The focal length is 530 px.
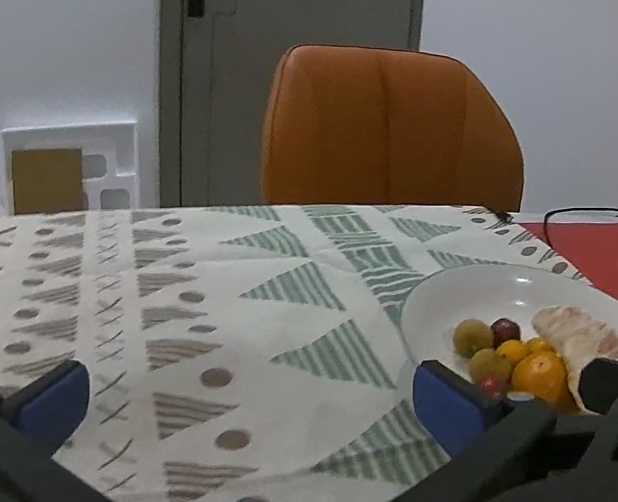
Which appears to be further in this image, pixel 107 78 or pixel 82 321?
pixel 107 78

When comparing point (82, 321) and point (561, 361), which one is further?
point (82, 321)

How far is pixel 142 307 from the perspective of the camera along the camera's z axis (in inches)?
14.26

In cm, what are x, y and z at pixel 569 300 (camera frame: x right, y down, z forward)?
(20.6, 3.9, 37.4)

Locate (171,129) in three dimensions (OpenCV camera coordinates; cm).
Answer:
(-44.2, -39.6, 162.8)

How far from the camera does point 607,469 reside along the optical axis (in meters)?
0.066

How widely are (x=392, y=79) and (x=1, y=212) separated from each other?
1302 millimetres

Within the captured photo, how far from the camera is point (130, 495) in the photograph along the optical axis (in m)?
0.223

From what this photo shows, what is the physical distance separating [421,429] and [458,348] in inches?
2.84

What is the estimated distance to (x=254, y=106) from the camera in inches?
65.70

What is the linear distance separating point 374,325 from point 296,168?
386 millimetres

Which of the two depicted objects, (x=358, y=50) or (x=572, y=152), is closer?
(x=358, y=50)

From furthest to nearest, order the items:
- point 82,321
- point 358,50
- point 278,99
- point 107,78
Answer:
point 107,78, point 358,50, point 278,99, point 82,321

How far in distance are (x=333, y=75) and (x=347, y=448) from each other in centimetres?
63.1

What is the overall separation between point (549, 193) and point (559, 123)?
17.3 cm

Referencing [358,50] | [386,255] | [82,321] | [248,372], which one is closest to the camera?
[248,372]

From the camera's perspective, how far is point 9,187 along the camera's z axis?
4.908 feet

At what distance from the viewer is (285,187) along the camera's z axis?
0.710 m

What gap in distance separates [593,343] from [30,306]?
0.385 metres

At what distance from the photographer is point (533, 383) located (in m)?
0.285

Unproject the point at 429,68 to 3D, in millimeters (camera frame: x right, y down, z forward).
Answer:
(213, -313, 852)

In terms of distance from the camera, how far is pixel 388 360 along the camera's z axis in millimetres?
340

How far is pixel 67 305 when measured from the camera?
354mm
